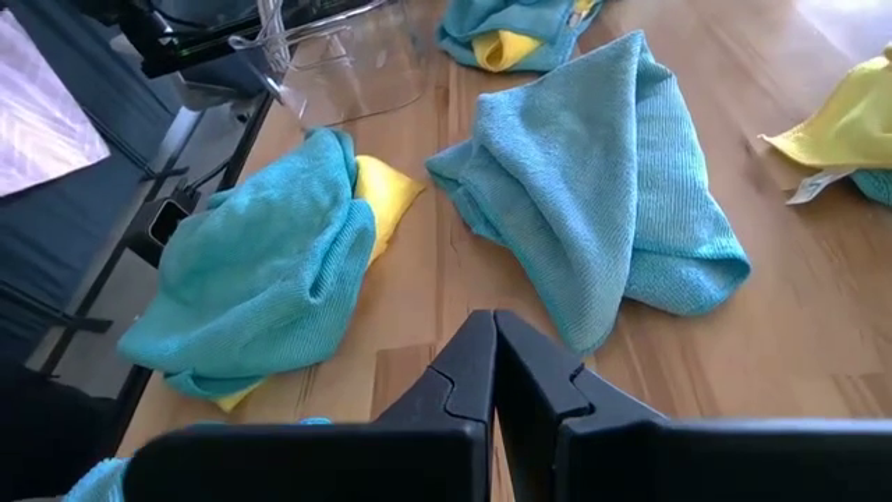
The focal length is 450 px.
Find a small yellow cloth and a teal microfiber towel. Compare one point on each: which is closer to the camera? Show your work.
Small yellow cloth: pixel (388, 188), depth ~ 35.9 cm
Teal microfiber towel: pixel (572, 180), depth ~ 26.6 cm
Compare the depths: 26.6 < 35.9
Closer to the camera: teal microfiber towel
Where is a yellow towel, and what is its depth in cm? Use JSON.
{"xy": [503, 46], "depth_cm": 43.3}
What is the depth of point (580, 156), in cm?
27.4
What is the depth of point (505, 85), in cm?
43.6
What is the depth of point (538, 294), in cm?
25.8
